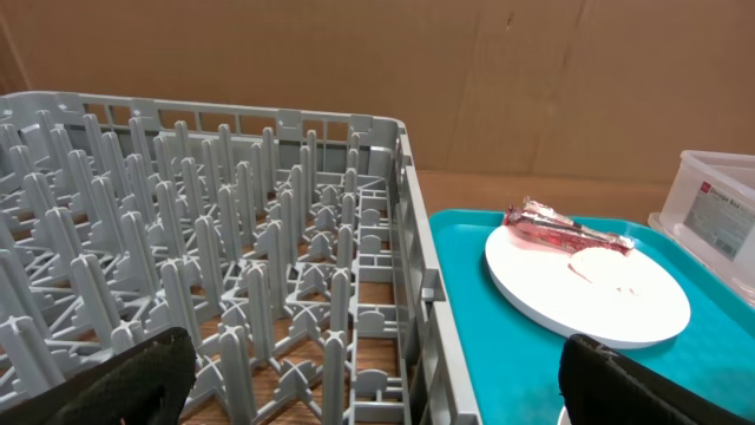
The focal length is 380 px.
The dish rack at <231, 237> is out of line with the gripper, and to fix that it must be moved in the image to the right.
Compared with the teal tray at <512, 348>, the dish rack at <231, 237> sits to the left in the photo.
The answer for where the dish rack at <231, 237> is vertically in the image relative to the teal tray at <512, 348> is up.
